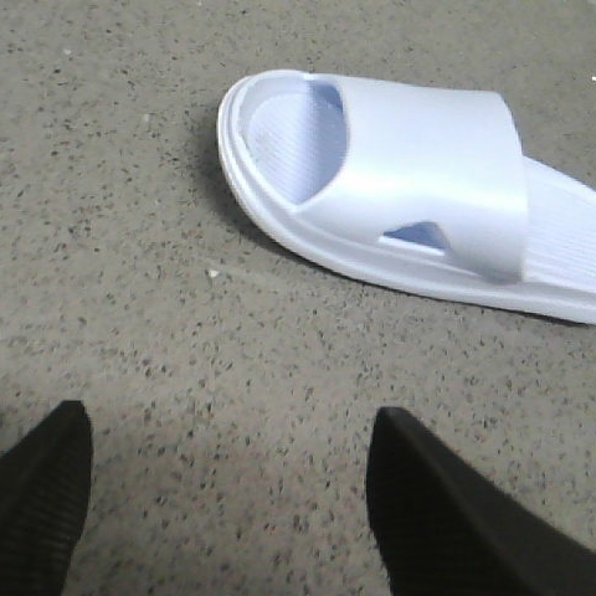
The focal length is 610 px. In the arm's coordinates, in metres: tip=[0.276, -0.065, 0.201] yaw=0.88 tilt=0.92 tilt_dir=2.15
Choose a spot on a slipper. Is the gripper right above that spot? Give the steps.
Slipper: at (402, 186)
Going straight down, the gripper lands at: (117, 509)
Offset right in the image ≈ 0.090 m
Offset up in the image ≈ 0.121 m
Image right, in the arm's axes = (cos(yaw), sin(yaw)) = (cos(0.88), sin(0.88)) = (0.637, 0.771)
Image up, in the arm's axes = (-sin(yaw), cos(yaw)) = (-0.771, 0.637)
Move = offset right × image right + offset up × image up = 0.090 × (0.637, 0.771) + 0.121 × (-0.771, 0.637) = (-0.036, 0.146) m
Goal = tip + move = (0.276, -0.065) + (-0.036, 0.146) = (0.240, 0.081) m
Distance to move = √((-0.036)² + 0.146²) = 0.150 m
Lined up (within 0.02 m)? 0.150 ≥ 0.02, so no
